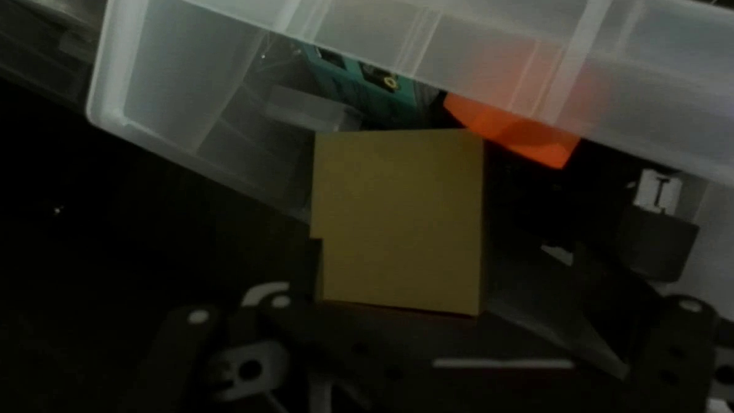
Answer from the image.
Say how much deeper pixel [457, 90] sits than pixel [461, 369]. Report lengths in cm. 5.5 centimetres
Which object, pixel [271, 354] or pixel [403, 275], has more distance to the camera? pixel [403, 275]
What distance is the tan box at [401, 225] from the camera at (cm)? 24.6 centimetres
